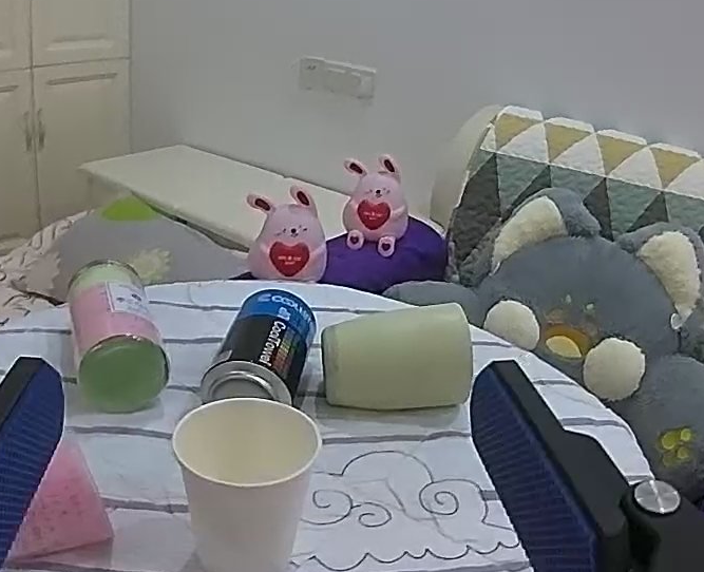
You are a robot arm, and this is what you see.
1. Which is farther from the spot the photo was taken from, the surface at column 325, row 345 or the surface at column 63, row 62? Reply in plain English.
Looks like the surface at column 63, row 62.
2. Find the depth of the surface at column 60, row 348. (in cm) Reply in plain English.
Somewhere near 50.3 cm.
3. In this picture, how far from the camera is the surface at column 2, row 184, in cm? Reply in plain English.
It's about 189.2 cm away.
